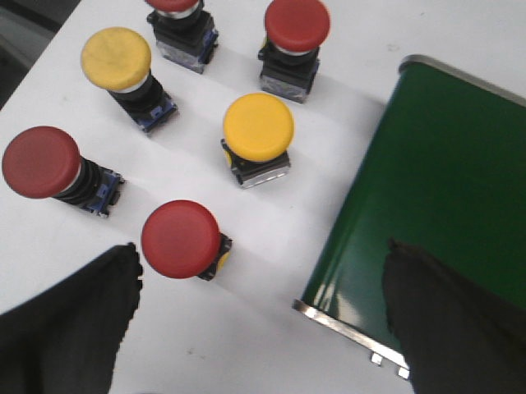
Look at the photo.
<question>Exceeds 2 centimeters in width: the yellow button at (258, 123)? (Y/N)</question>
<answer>Y</answer>
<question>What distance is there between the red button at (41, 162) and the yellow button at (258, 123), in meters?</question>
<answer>0.111 meters or so.</answer>
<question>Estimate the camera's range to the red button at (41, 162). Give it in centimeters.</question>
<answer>Maybe 20.5 centimeters.</answer>
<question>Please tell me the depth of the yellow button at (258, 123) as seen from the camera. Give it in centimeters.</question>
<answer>Close to 21.3 centimeters.</answer>
